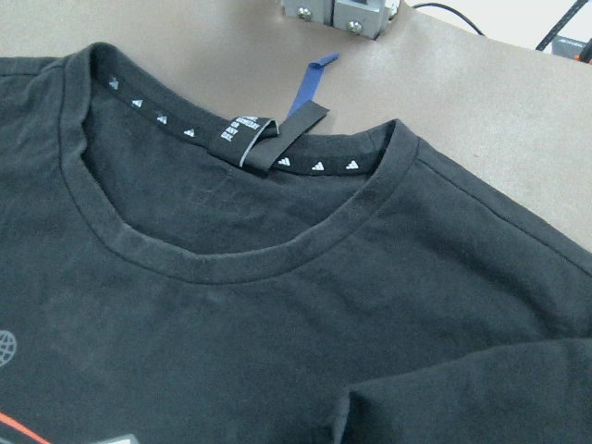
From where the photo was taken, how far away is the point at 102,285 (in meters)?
0.222

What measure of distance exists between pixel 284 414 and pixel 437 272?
0.103 metres

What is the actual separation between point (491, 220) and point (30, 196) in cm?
25.1

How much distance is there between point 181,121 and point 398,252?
14.5 cm

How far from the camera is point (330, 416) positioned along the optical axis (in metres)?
0.198

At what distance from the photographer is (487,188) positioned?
9.08 inches

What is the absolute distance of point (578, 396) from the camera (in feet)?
0.635

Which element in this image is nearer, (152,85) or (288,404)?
(288,404)

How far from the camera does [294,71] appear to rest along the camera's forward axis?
266 millimetres

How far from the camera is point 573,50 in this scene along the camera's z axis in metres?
0.365

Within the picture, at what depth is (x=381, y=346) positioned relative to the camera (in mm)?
208

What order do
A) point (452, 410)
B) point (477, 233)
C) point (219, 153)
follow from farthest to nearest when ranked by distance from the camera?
1. point (219, 153)
2. point (477, 233)
3. point (452, 410)

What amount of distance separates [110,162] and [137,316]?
91 mm

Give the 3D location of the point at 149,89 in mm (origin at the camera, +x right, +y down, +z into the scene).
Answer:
(-90, -80, 260)

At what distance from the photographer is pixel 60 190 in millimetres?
238

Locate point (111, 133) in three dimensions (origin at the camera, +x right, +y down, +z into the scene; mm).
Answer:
(-109, -51, 252)

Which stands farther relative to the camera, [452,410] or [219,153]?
[219,153]

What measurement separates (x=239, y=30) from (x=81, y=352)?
0.211 meters

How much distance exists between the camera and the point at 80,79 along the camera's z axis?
255 mm

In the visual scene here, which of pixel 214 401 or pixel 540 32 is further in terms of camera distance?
pixel 540 32

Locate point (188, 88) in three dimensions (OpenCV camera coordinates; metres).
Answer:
(-0.068, -0.082, 0.265)

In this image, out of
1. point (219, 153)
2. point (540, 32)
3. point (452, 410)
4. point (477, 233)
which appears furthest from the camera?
point (540, 32)

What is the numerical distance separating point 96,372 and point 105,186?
0.100 meters
